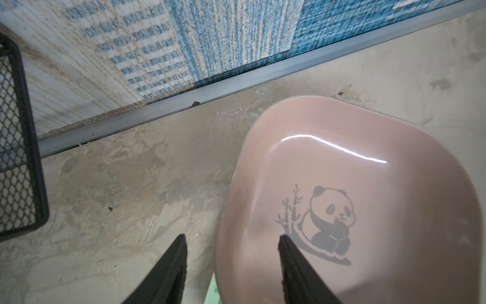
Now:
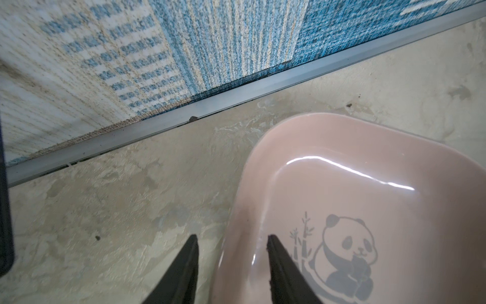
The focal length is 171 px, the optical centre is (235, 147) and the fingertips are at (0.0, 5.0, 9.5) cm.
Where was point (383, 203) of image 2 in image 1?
[363, 176]
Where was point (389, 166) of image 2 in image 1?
[370, 143]
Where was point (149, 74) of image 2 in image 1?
[157, 59]
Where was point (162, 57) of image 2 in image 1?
[169, 43]
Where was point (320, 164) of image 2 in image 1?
[310, 141]
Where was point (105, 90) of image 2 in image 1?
[115, 73]
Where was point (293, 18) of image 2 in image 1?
[291, 9]
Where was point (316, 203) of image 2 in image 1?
[305, 175]
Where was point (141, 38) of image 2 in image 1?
[151, 25]
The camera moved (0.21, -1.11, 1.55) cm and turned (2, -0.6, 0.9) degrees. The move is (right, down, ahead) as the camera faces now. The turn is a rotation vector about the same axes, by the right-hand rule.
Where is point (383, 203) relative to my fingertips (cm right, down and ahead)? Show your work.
Match in image 1: (363, 176)
Lens distortion: small, but non-square pixels can throw off triangulation
Estimated depth ≈ 12.2 cm
Right of the camera ≈ 10.7 cm
Down from the camera ≈ 3.7 cm
Offset = (right, down, depth) - fingertips = (10.7, 3.7, 12.2) - (0.0, 5.0, 9.5) = (10.7, -1.3, 2.7) cm
Between the fingers? no
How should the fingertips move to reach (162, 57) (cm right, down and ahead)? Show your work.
Match in image 1: (169, 43)
Lens distortion: small
With the camera's turn undone = (169, 43) rotated by (-2, 0.6, -0.9) degrees = (171, 52)
Parallax in x = 171 - 162 = 9 px, too small to triangulate
Estimated depth ≈ 15.7 cm
Right of the camera ≈ -6.7 cm
Down from the camera ≈ -7.7 cm
Offset = (right, down, depth) - fingertips = (-6.7, -7.7, 15.7) - (0.0, 5.0, 9.5) = (-6.7, -12.7, 6.2) cm
Between the fingers? no
